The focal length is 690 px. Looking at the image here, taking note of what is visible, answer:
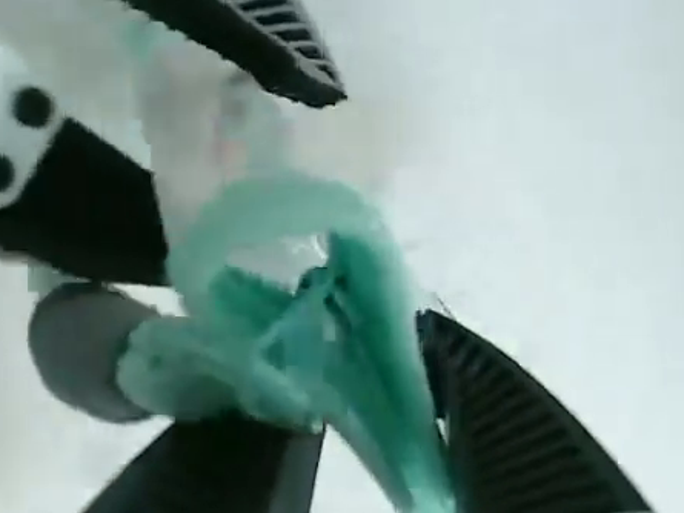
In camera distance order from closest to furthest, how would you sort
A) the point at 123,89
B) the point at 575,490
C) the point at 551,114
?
the point at 575,490, the point at 123,89, the point at 551,114

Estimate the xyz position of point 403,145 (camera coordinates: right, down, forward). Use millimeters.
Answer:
(29, -53, 328)

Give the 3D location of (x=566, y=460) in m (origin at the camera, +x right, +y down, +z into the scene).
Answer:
(0.030, 0.027, 0.091)

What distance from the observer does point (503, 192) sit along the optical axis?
35.3 cm

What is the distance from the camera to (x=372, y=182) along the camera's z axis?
321 mm

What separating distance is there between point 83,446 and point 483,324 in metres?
0.189

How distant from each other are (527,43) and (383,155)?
0.340 ft

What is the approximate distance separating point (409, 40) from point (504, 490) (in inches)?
10.72

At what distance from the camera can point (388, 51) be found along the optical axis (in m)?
0.321

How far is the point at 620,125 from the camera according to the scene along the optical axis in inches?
14.86

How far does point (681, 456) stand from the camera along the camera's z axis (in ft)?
1.359

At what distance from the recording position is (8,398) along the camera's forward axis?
270 mm

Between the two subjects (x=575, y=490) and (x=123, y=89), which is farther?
(x=123, y=89)

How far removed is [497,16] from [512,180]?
0.083 metres

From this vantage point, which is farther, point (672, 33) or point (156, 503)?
point (672, 33)

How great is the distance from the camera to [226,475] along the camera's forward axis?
0.095 metres

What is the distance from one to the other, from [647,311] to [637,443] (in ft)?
0.259

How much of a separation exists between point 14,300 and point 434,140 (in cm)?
19.0

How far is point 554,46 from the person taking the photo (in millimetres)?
357

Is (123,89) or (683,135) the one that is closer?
(123,89)

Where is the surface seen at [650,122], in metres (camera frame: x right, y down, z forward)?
(0.179, -0.078, 0.386)

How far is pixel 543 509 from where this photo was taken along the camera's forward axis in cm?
8.5

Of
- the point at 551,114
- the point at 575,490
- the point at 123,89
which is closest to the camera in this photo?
the point at 575,490
